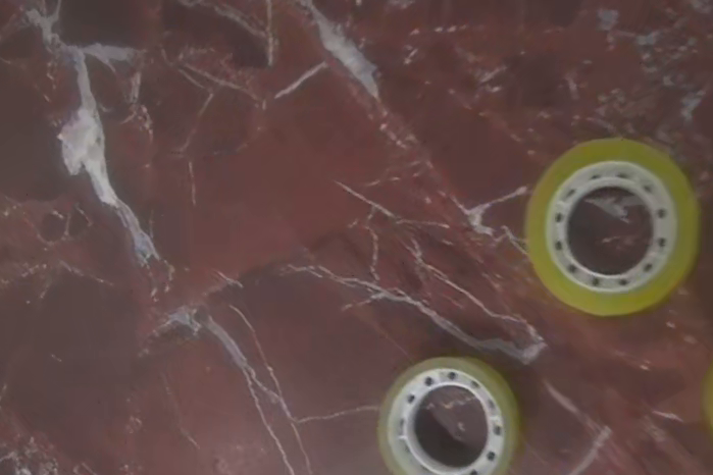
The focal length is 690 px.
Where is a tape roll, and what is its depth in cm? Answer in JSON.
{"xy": [631, 167], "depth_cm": 19.7}
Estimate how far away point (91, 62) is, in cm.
27.3
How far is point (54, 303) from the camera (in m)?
0.275
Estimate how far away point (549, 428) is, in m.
0.219
